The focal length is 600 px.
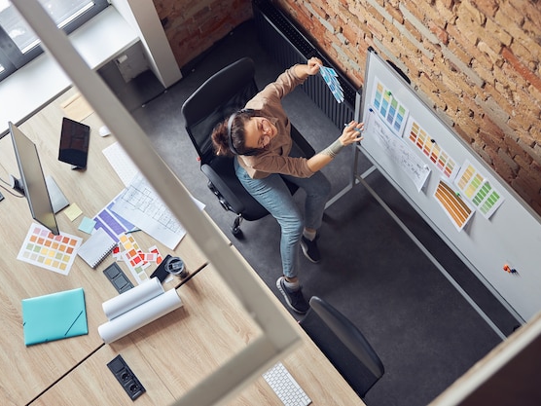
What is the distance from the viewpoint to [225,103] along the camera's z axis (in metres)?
2.96

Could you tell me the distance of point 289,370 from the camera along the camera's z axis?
95.8 inches

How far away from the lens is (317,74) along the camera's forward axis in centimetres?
349

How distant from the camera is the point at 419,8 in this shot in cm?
235

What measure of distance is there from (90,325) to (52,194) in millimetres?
676

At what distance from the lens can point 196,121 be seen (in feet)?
9.49

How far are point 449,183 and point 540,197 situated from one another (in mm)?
373

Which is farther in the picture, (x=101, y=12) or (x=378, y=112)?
(x=101, y=12)

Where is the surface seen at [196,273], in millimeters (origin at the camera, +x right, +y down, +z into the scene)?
(-332, 313, 2676)

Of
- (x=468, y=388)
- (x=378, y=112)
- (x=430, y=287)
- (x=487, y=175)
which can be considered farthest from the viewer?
(x=430, y=287)

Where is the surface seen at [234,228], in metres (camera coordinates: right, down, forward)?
(-0.21, 0.15, 3.55)

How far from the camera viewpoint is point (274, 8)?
365 cm

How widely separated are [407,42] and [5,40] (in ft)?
7.50

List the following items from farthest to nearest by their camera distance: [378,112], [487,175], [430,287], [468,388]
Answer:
1. [430,287]
2. [378,112]
3. [487,175]
4. [468,388]

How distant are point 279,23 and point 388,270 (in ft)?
5.24

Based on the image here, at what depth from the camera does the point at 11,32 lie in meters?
3.53

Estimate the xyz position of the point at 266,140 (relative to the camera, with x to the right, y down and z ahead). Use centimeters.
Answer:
(-2, -29, 276)

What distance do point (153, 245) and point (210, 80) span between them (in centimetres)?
82

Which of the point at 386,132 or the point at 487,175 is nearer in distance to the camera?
the point at 487,175

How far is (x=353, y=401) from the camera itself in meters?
2.37

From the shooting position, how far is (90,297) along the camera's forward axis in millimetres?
2687

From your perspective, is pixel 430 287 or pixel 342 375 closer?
pixel 342 375

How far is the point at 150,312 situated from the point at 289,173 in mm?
929
